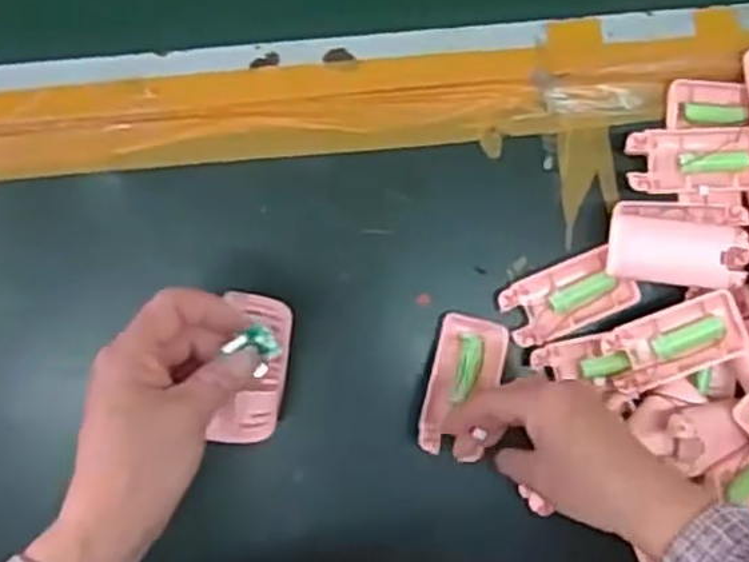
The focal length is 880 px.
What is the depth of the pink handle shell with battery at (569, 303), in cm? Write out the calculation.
Opposite edges: (512, 338), (638, 285)
Actual span ≈ 9.6 cm
Span in the image = √((638 - 512)² + (338 - 285)²) = 137 px
Depth = focal length × actual span / span in the image = 880 × 9.6 / 137 = 61.7 cm
